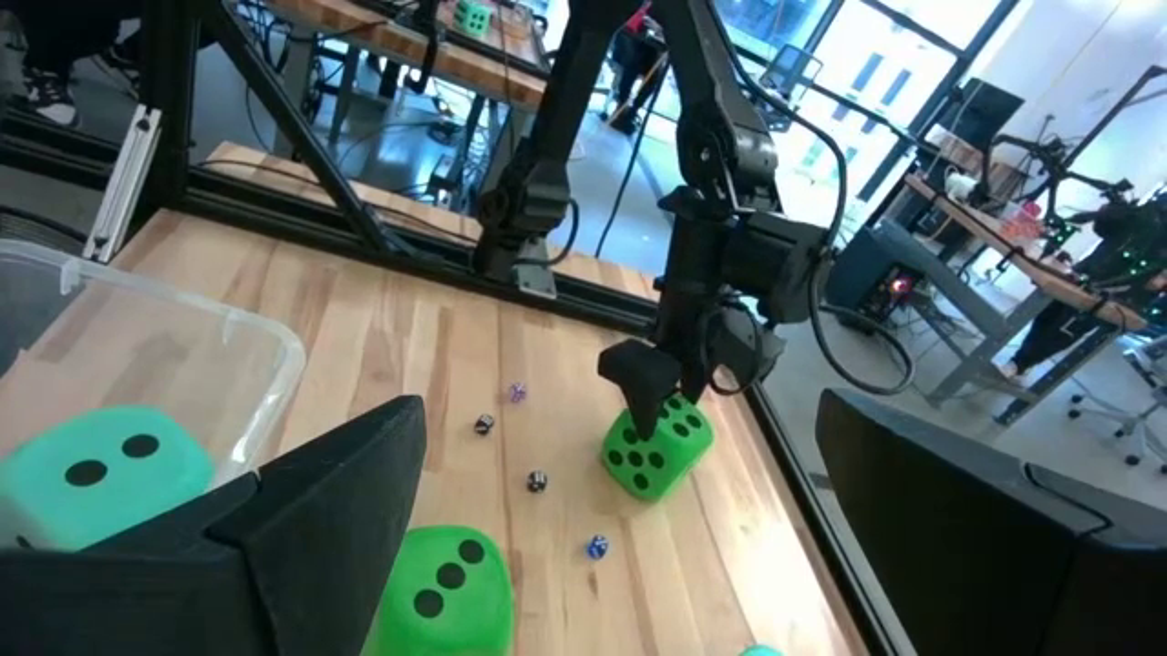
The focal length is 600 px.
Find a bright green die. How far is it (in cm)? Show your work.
Position in the image: (650, 463)
Edges: (618, 481), (690, 404)
Span in pixels = √((690 - 618)² + (481 - 404)²) = 105 px
Physical span ≈ 10.1 cm
Distance from the camera = focal length × physical span / span in pixels = 600 × 10.1 / 105 = 57.7 cm
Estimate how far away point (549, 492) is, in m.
0.539
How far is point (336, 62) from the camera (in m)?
2.755
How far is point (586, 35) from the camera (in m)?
0.587
